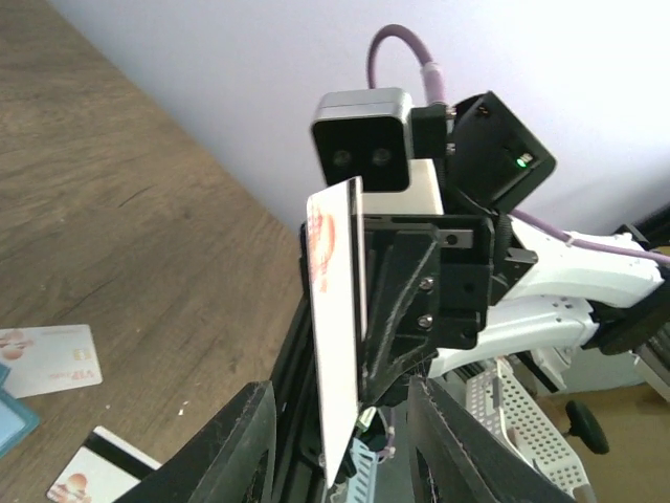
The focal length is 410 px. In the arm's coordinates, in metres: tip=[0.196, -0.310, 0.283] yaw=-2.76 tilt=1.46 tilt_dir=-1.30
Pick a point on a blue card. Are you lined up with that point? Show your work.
Blue card: at (19, 419)
Where the gripper would land if it went straight down: below the picture
Gap right in the picture ~ -0.043 m
Gap up in the picture ~ 0.099 m
Picture right, in the arm's axes = (cos(yaw), sin(yaw)) = (cos(-2.76), sin(-2.76)) = (-0.928, -0.372)
Picture up, in the arm's axes = (-sin(yaw), cos(yaw)) = (0.372, -0.928)
Move = gap right * picture right + gap up * picture up = -0.043 * (-0.928, -0.372) + 0.099 * (0.372, -0.928) = (0.077, -0.076) m
Target = tip + move = (0.196, -0.310) + (0.077, -0.076) = (0.273, -0.386) m
Distance to move = sqrt(0.077**2 + (-0.076)**2) = 0.108 m
Lined up (within 0.02 m)? 0.108 >= 0.02, so no
